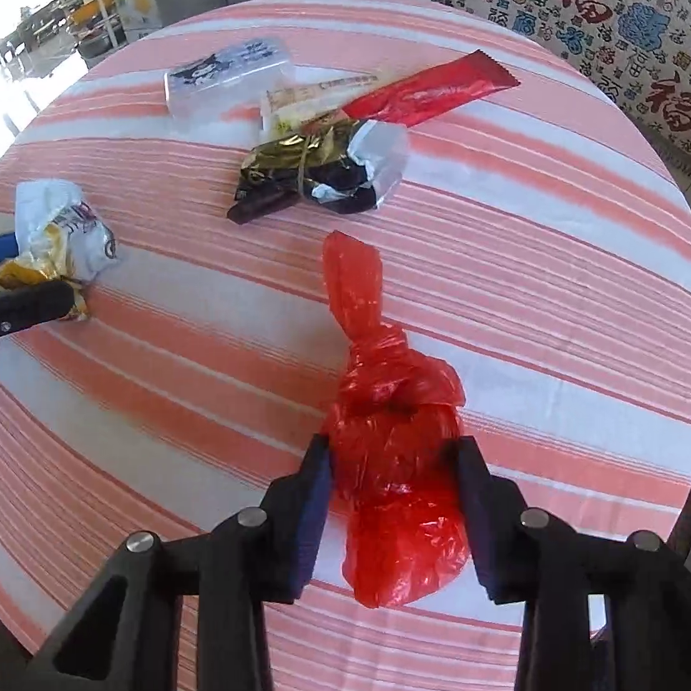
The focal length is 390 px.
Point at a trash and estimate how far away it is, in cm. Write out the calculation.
Position in the image: (390, 425)
Edge pixels: (324, 420), (458, 416)
Size in pixels = √((458 - 324)² + (420 - 416)²) = 134 px
True size ≈ 4.3 cm
Depth = focal length · true size / size in pixels = 390 · 4.3 / 134 = 12.5 cm
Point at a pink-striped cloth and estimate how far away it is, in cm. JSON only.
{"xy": [535, 236], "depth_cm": 19.5}
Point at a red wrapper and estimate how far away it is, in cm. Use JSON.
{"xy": [435, 90], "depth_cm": 18.5}
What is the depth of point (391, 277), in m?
0.18
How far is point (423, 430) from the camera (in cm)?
11.6
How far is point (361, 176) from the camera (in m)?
0.16
